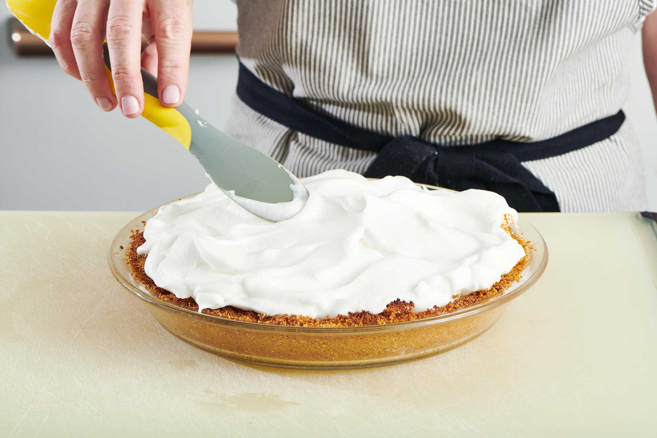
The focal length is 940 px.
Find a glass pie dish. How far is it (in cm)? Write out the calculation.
Position in the image: (325, 339)
Edges: (118, 280), (492, 323)
Size in the image = √((492 − 118)² + (323 − 280)²) = 376 px
Physical size ≈ 21.5 cm
Depth = focal length × physical size / size in the image = 940 × 21.5 / 376 = 53.8 cm
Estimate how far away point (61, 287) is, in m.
0.642
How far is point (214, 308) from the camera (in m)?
0.533
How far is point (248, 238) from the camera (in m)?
0.579
